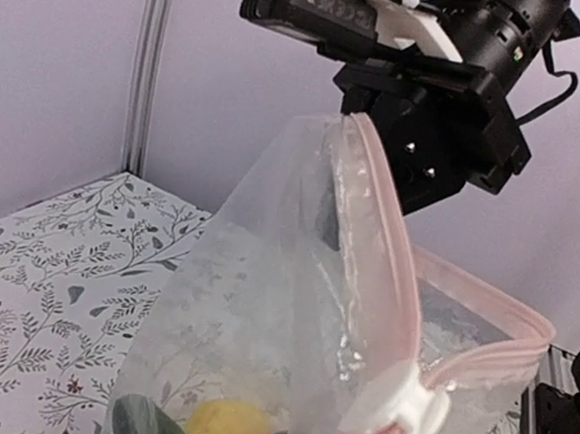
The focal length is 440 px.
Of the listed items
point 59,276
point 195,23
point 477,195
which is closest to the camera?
point 59,276

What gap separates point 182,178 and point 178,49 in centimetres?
22.2

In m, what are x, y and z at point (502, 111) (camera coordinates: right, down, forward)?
(0.092, -0.047, 0.173)

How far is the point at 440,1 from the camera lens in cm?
21.7

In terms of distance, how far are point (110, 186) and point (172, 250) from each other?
199 millimetres

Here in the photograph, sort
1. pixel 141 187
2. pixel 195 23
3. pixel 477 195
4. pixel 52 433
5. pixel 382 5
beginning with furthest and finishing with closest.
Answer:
pixel 141 187 > pixel 195 23 > pixel 477 195 > pixel 52 433 > pixel 382 5

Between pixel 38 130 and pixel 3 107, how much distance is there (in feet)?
0.251

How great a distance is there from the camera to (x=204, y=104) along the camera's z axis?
2.266ft

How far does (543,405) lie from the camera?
0.441 metres

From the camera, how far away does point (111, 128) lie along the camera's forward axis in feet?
2.312

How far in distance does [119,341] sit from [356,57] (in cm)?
35.4

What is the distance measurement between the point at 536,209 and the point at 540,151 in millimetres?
80

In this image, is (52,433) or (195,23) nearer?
(52,433)

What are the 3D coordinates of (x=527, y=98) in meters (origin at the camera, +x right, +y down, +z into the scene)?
(0.299, -0.155, 0.490)

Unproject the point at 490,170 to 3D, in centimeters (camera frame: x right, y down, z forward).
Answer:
(9.5, -2.3, 19.4)

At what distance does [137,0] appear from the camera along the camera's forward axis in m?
0.624

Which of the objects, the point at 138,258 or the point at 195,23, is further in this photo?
the point at 195,23

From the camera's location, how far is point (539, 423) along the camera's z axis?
0.416 metres

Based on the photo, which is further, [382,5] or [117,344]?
[117,344]

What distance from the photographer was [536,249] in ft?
1.789

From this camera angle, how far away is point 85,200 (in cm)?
61.8

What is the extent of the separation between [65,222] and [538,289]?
678mm

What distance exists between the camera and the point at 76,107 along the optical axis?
0.611 m
